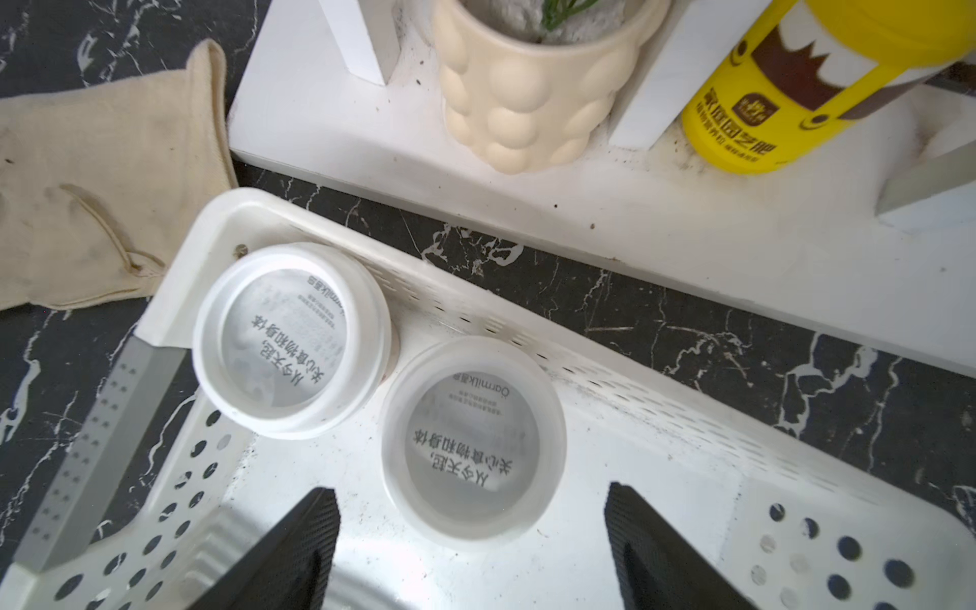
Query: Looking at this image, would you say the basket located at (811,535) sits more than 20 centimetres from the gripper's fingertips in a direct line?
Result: No.
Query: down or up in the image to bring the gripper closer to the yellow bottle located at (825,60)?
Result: up
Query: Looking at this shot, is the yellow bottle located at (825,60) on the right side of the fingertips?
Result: Yes.
